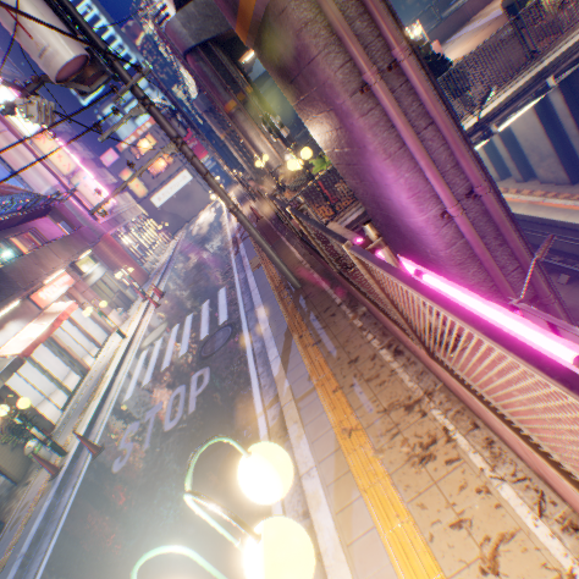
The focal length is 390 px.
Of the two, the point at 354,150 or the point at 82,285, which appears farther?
the point at 82,285

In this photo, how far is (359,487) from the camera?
4150mm

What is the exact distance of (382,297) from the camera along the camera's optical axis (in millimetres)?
3217

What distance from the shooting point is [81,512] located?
7.99 meters

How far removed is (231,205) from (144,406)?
5854 millimetres

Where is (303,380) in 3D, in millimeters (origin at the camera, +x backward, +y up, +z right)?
(-6206, -1400, 198)

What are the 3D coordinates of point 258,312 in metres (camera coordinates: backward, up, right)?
(-9.61, -0.53, -0.79)

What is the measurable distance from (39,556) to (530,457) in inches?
357

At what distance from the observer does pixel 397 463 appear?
4.10m

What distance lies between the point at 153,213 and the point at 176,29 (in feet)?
121

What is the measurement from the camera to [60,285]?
18224mm

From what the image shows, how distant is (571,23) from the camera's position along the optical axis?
33.0 ft

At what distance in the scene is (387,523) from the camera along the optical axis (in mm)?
3689

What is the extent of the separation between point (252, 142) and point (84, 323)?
13.2 m

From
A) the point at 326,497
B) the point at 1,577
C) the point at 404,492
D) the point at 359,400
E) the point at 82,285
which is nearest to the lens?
the point at 404,492

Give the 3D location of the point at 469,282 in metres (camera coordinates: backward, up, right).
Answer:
(-7.49, 0.15, 3.31)

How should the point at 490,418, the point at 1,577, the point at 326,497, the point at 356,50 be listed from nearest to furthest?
the point at 490,418, the point at 326,497, the point at 356,50, the point at 1,577

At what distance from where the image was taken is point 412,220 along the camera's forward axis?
716 centimetres

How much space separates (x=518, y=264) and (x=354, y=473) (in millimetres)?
5060

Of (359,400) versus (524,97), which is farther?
(524,97)

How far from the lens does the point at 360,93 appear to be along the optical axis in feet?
19.9

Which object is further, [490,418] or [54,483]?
[54,483]

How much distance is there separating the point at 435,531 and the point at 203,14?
19.9 m
